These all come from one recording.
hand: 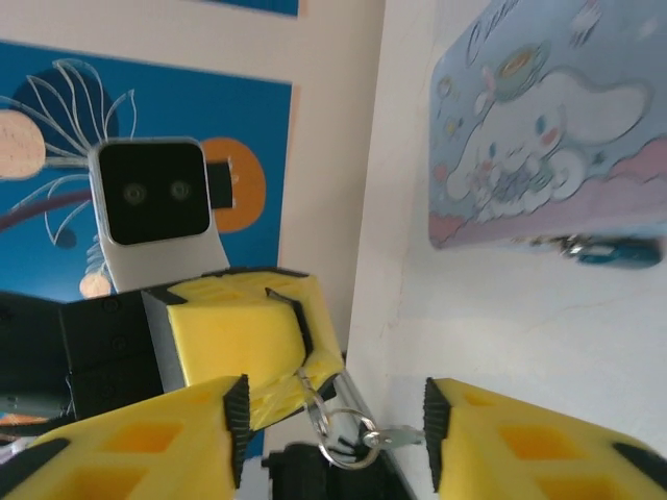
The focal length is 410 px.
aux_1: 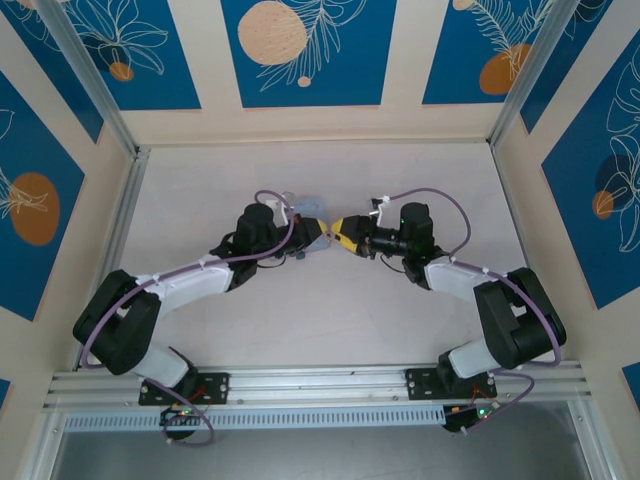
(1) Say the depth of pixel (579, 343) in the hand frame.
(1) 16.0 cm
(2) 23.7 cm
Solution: (2) 23.7 cm
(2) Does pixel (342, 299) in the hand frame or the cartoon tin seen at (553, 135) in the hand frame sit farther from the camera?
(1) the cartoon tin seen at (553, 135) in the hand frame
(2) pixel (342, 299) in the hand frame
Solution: (2) pixel (342, 299) in the hand frame
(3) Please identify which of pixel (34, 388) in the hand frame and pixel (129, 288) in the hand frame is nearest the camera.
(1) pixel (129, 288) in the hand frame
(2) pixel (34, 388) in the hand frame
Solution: (1) pixel (129, 288) in the hand frame
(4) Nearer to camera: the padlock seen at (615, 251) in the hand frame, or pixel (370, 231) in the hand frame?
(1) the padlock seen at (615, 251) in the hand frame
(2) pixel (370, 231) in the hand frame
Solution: (1) the padlock seen at (615, 251) in the hand frame
